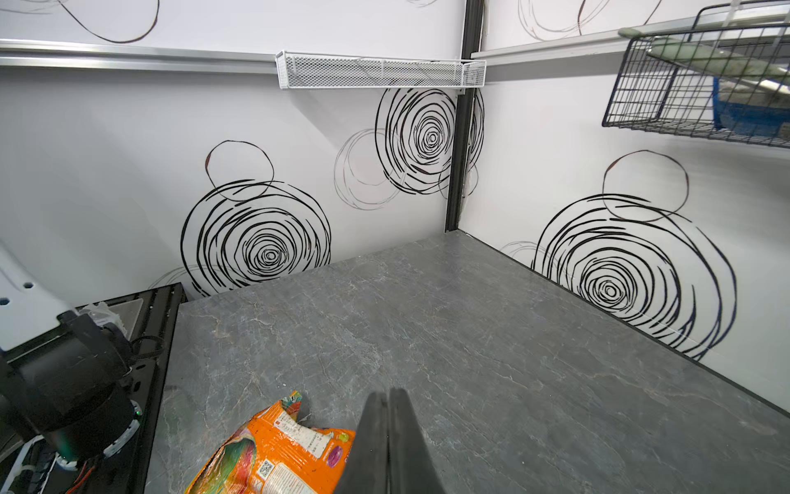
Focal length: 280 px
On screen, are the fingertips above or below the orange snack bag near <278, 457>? Above.
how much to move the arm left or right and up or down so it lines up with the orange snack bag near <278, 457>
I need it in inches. Left 3.9 inches, down 7.8 inches.
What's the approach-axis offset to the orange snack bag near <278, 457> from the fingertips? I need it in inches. Roughly 3.5 inches.
